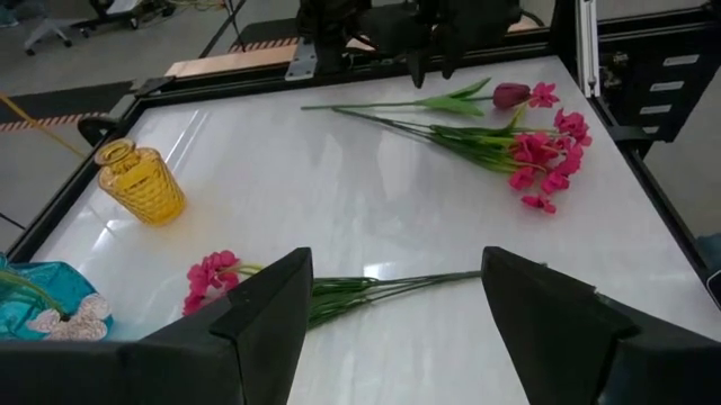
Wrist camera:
Say the move that gets the fingers lined up with the dark maroon tulip. (Unit: cm) right by 18.3 centimetres and up by 3.1 centimetres
Test item: indicate whether the yellow vase is located left or right of the gripper. left
Teleop check — nudging the hand 86 centimetres forward, would it still be short of the dark maroon tulip? nope
Along the approach vector, what's the offset from the TCP to the yellow vase? (Unit: cm) 31.0 centimetres
